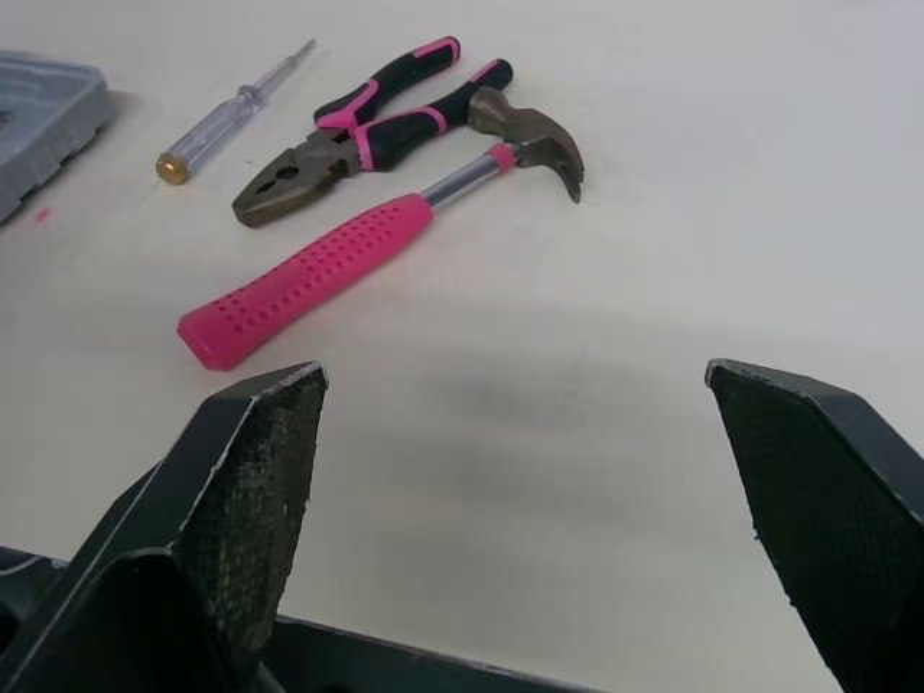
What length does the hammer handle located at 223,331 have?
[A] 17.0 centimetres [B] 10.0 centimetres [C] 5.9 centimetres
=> [B] 10.0 centimetres
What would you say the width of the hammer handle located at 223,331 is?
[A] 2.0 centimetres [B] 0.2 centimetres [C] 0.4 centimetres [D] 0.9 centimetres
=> [A] 2.0 centimetres
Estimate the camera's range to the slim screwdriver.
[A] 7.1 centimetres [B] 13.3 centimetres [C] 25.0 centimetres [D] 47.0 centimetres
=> [C] 25.0 centimetres
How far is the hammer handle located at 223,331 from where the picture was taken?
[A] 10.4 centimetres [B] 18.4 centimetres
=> [B] 18.4 centimetres
